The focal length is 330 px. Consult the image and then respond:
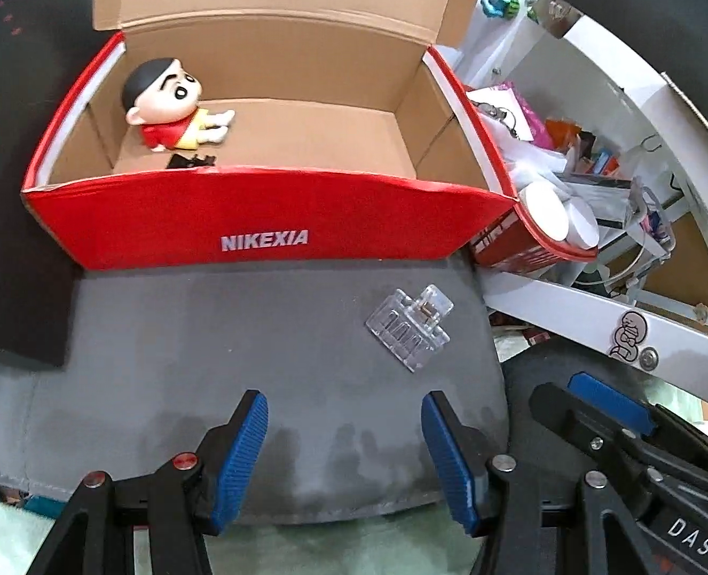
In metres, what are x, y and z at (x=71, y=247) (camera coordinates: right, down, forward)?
(-0.188, -0.032, 0.158)

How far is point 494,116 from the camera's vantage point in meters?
0.28

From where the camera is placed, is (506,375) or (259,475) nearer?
(259,475)

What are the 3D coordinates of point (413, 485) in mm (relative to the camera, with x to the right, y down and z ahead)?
(43, 137, 195)

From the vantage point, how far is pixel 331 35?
0.819 feet

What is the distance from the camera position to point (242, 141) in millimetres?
281

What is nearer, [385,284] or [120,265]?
[120,265]

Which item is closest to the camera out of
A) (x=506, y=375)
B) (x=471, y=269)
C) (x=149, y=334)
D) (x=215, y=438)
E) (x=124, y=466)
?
(x=215, y=438)

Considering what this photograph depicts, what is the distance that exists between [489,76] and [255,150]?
29.0 cm

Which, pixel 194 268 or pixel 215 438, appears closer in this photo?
pixel 215 438

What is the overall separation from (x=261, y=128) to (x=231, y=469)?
0.31 meters

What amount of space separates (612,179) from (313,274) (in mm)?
257

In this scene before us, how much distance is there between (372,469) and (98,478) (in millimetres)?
176

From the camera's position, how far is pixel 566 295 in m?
0.23

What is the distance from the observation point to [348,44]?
0.26 meters

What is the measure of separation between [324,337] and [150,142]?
9.40 inches

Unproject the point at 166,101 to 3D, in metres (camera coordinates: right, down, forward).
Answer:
(-0.150, -0.156, 0.204)

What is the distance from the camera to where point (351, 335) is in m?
0.23

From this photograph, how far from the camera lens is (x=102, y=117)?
18.8 cm

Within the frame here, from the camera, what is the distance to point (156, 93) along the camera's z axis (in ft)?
0.63

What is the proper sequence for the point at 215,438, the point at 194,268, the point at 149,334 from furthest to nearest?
the point at 194,268 > the point at 149,334 > the point at 215,438

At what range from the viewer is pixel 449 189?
18.6 centimetres

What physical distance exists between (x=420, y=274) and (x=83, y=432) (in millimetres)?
290
